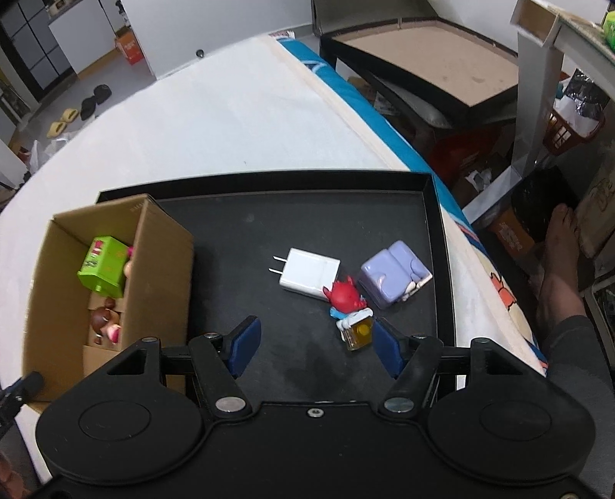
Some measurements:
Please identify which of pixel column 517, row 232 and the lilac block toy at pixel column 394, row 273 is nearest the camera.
That would be the lilac block toy at pixel column 394, row 273.

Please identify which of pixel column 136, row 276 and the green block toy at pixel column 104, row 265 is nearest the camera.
That would be pixel column 136, row 276.

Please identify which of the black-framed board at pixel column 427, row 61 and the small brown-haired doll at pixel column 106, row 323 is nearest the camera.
That would be the small brown-haired doll.

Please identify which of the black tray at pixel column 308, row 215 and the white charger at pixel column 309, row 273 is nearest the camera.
That would be the white charger.

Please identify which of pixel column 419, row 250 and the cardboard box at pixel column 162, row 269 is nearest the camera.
That would be the cardboard box at pixel column 162, row 269.

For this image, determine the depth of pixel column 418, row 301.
I'd say 24.9 cm.

